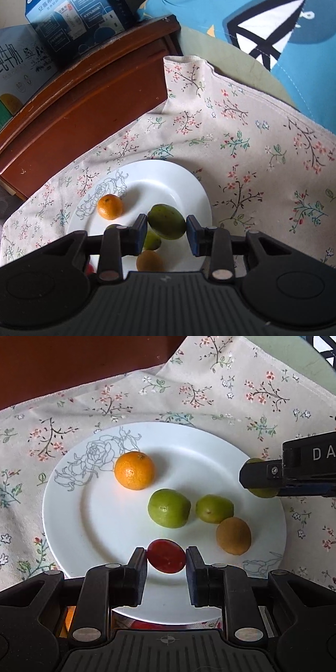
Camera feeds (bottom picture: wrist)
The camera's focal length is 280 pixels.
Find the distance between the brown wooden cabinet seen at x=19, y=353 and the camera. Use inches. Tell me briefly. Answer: The brown wooden cabinet seen at x=19, y=353 sits 9.2 in from the camera.
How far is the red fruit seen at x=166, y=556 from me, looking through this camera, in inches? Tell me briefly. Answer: The red fruit seen at x=166, y=556 appears at a camera distance of 5.5 in.
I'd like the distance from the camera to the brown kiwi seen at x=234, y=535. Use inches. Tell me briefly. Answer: The distance from the camera to the brown kiwi seen at x=234, y=535 is 7.7 in.
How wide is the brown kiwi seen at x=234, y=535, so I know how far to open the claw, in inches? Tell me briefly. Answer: For the brown kiwi seen at x=234, y=535, the width is 1.1 in.
